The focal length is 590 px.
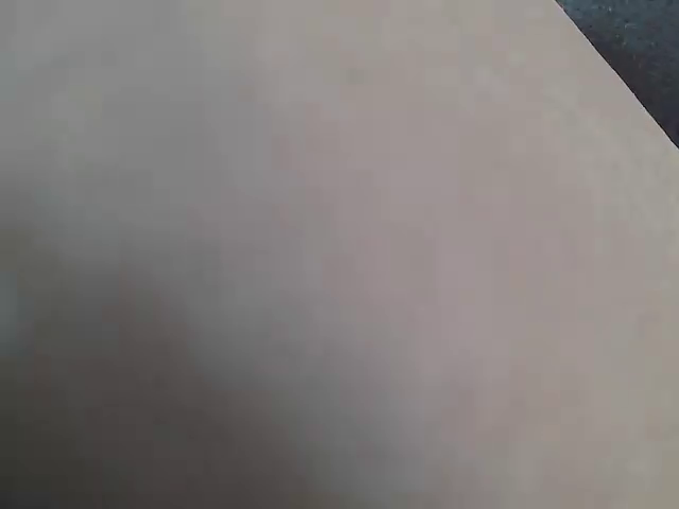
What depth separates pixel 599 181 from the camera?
0.277 feet

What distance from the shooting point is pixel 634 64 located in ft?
0.509

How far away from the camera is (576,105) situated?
8.7 centimetres

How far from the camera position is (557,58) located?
0.290 ft

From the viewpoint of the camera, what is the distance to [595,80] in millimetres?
90
